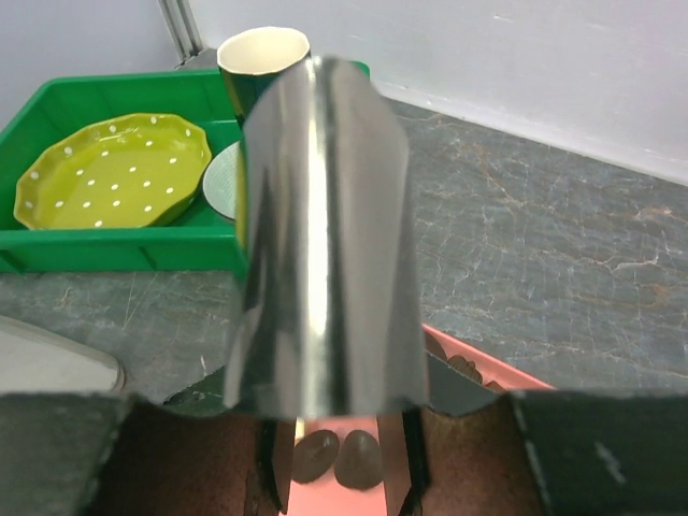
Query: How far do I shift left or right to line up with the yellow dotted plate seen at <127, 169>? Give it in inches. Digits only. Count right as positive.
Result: -9
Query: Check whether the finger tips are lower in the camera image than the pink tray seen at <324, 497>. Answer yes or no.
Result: No
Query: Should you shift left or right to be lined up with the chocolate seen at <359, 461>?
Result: right
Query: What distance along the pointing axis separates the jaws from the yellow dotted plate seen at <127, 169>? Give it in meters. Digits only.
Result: 0.28
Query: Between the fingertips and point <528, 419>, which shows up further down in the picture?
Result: Point <528, 419>
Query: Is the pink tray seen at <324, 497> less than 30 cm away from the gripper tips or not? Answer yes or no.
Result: Yes
